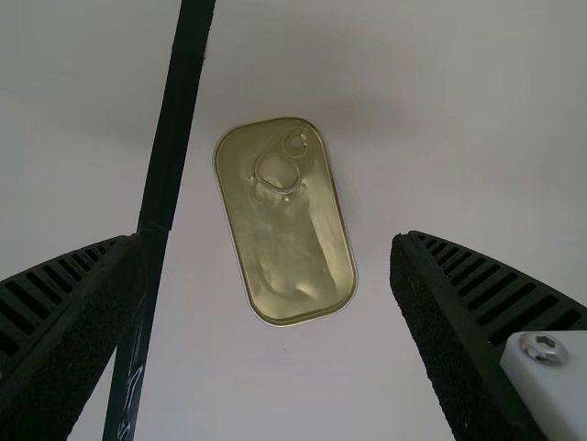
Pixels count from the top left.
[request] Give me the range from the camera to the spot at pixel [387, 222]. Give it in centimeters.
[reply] 23.1 cm
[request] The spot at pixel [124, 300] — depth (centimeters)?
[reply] 10.1 cm
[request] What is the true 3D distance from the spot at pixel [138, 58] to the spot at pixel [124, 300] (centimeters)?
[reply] 16.6 cm
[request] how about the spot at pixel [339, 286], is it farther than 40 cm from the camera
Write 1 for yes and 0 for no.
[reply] 0
